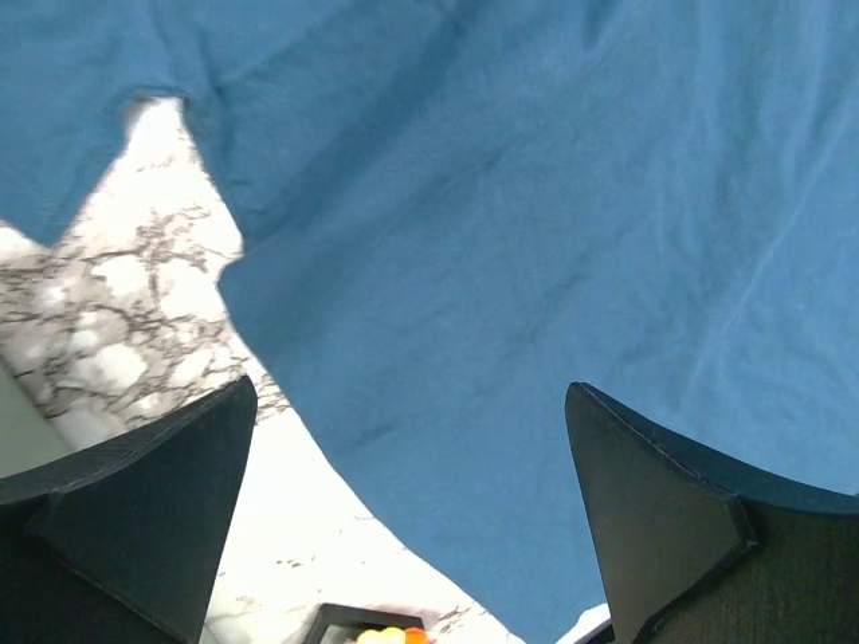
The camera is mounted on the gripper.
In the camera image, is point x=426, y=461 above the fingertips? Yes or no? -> No.
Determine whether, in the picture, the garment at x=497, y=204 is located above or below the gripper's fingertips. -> Above.
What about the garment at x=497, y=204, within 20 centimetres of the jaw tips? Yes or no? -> Yes.
